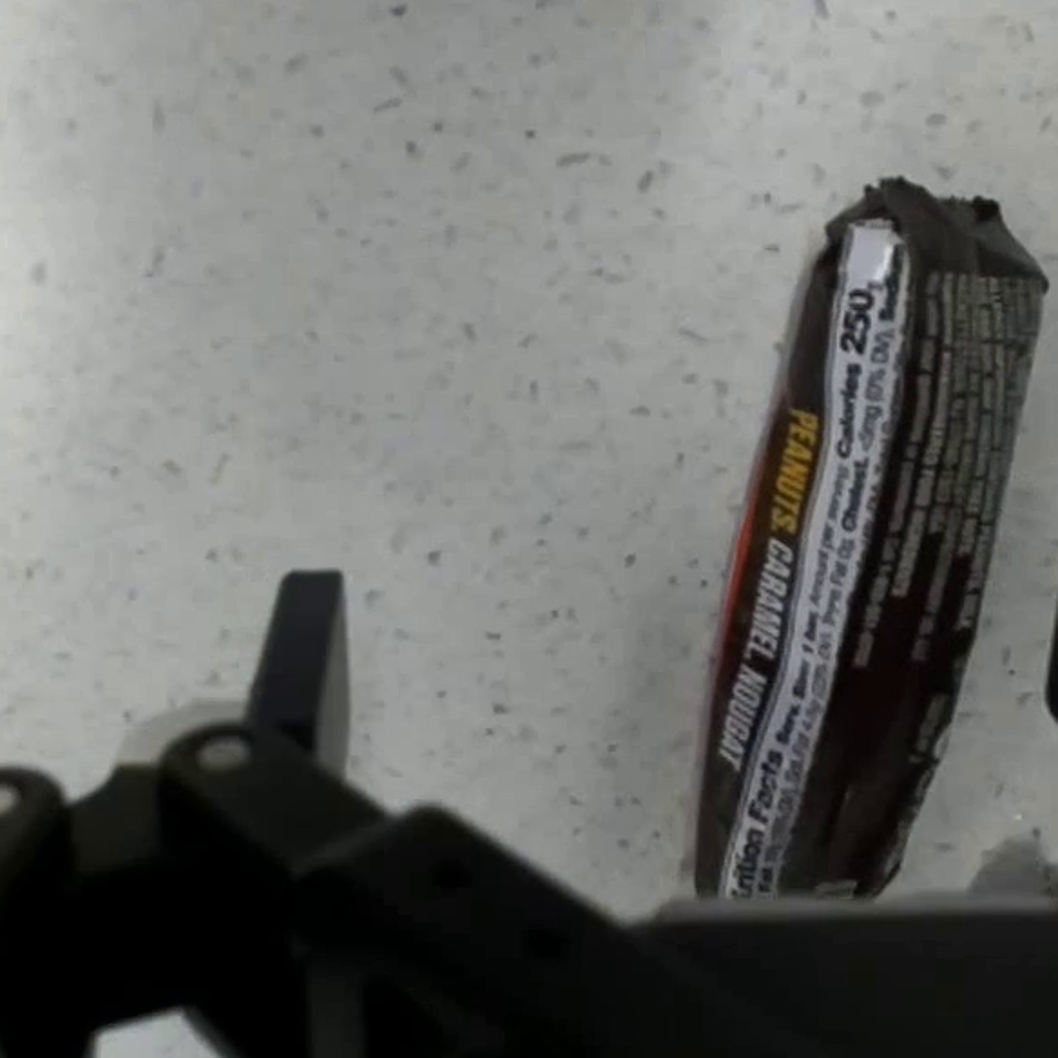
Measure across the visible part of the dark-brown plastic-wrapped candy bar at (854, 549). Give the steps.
Real size ≈ 3.6 cm
Edges: (741, 525), (985, 578)
Size in pixels = sqrt((985 - 741)^2 + (578 - 525)^2) = 250 px
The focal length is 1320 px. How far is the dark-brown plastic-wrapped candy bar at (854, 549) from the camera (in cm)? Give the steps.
Distance = focal length * real size / size in pixels = 1320 * 3.6 / 250 = 19.0 cm
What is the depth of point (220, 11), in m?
0.18
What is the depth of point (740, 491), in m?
0.21
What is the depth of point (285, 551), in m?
0.21
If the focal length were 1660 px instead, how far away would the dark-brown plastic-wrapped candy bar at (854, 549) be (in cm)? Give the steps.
Distance = focal length * real size / size in pixels = 1660 * 3.6 / 250 = 23.9 cm
